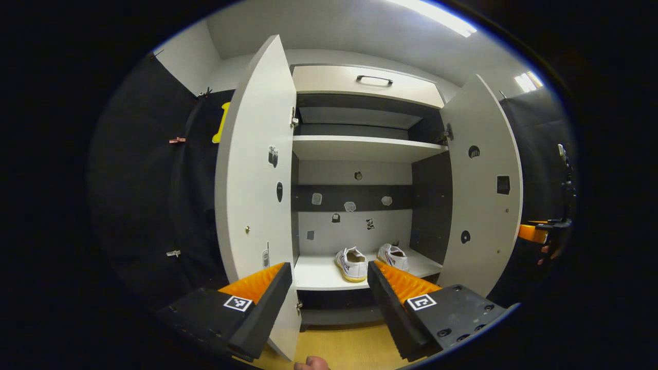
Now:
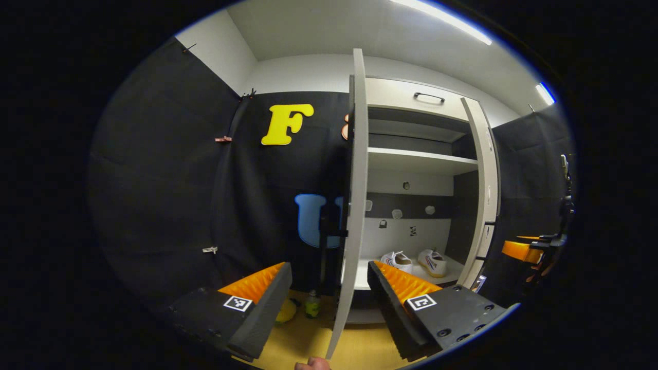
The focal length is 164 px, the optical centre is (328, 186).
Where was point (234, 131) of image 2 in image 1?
[187, 132]
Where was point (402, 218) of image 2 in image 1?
[357, 211]
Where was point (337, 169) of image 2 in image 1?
hidden
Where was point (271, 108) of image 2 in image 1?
[223, 105]
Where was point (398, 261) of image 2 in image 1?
[352, 258]
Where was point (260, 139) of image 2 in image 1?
[211, 137]
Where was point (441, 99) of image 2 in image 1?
[388, 81]
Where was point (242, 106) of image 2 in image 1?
[197, 105]
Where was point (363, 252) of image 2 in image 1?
[317, 249]
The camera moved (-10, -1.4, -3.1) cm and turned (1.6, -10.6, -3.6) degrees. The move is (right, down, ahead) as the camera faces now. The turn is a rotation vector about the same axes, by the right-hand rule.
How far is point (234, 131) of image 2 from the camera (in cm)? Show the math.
Match in image 1: (187, 132)
Lens distortion: too large to triangulate
Estimated depth ≈ 85.3 cm
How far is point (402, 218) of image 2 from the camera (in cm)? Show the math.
Match in image 1: (357, 211)
Lens distortion: too large to triangulate
Estimated depth ≈ 63.6 cm
